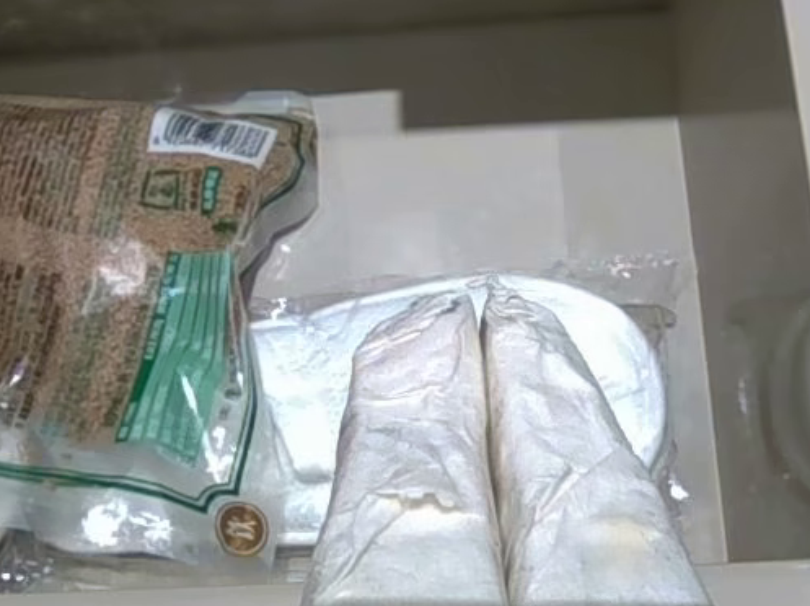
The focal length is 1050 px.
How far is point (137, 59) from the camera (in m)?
0.531
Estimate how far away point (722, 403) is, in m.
0.455
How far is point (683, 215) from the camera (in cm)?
49.0
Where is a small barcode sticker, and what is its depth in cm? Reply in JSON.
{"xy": [189, 132], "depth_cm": 47.0}
